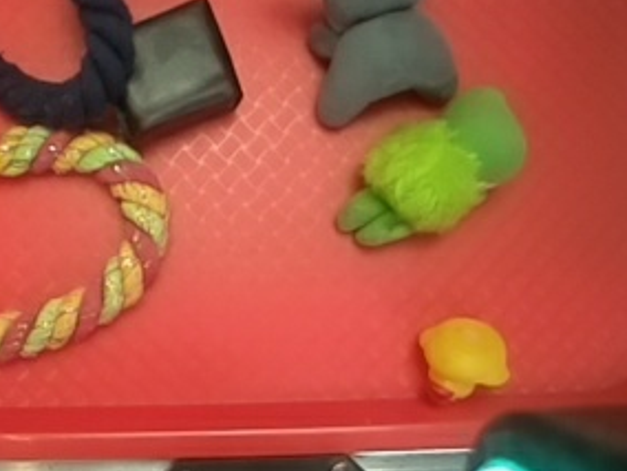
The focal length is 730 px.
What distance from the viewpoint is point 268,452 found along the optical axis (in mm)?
269

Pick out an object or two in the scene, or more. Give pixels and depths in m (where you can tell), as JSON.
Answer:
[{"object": "pastel twisted rope", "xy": [122, 281]}, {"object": "small black block", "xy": [182, 63], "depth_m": 0.269}, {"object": "red tray", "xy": [197, 430], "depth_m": 0.267}]

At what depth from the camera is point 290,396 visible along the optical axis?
0.937ft

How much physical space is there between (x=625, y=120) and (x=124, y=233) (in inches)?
8.36

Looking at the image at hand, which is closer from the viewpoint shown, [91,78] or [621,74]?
[91,78]

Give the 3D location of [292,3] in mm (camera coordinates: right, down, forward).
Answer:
(-8, -95, 304)

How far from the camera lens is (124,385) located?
276 mm

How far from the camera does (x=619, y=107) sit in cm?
32.1

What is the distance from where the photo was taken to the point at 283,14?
30.3 cm

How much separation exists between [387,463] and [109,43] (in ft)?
0.63

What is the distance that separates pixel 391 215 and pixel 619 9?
14.0 centimetres

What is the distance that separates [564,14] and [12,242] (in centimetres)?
24.7

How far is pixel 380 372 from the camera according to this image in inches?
11.49

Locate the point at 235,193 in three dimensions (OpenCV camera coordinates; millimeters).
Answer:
(-31, -17, 291)

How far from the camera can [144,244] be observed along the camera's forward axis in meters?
0.28

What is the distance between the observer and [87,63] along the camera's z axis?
10.31 inches
